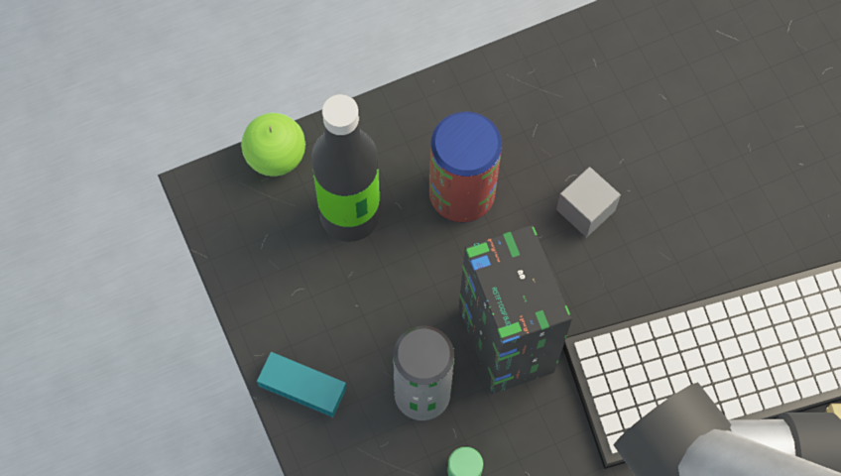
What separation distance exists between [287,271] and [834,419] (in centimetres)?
56.7

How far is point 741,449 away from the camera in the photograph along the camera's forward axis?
1042 mm

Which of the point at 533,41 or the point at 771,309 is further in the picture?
the point at 533,41

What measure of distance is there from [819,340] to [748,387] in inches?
3.42

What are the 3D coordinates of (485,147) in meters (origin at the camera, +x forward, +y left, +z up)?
(1.363, -0.060, 0.084)

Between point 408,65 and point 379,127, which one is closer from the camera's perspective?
point 379,127

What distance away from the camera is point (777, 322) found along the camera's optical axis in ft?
4.64

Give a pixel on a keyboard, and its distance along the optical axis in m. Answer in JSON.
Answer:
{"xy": [719, 348], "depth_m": 1.407}

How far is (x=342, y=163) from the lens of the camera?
1.31m

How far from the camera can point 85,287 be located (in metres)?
2.08

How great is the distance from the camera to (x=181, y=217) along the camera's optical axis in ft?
4.81

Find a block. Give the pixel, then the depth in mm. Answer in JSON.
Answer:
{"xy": [301, 384], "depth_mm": 1386}

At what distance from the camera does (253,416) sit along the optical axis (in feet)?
6.59

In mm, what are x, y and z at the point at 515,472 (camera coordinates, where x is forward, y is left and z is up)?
(1375, -88, -219)

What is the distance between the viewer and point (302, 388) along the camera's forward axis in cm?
138.4

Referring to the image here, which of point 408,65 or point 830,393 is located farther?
point 408,65

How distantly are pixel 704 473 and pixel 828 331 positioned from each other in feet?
1.37

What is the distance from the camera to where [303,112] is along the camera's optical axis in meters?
2.18

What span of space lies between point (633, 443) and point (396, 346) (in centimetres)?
26.5
